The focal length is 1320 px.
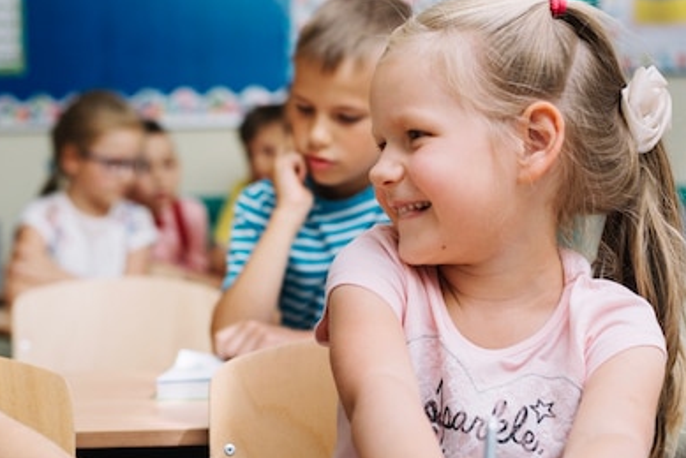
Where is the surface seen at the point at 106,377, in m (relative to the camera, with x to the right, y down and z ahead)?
(-0.37, 0.23, 2.07)

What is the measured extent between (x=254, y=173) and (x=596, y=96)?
9.40ft

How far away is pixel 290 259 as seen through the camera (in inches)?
90.2

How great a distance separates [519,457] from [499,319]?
141 mm

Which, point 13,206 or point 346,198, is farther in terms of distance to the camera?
point 13,206

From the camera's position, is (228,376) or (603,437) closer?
(603,437)

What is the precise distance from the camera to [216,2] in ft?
14.2

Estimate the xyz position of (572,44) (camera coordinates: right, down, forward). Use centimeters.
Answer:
(22, -18, 129)

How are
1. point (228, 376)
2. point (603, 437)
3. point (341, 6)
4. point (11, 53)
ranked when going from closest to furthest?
point (603, 437), point (228, 376), point (341, 6), point (11, 53)

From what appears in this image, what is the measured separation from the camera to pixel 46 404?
4.91 ft

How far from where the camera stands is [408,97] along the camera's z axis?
1221mm

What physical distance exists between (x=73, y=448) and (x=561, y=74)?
0.67m

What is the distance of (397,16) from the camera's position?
2087 millimetres

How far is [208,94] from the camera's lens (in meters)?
4.35

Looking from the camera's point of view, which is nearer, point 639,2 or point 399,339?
point 399,339

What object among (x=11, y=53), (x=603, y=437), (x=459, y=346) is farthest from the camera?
(x=11, y=53)

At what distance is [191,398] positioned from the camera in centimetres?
182

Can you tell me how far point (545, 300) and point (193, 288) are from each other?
4.33 ft

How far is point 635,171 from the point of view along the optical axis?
1.34 m

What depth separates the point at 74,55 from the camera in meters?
4.30

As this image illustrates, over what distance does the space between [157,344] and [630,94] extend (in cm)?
140

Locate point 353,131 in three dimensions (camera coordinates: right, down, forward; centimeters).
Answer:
(2, -15, 205)

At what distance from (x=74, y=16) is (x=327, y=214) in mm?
2270
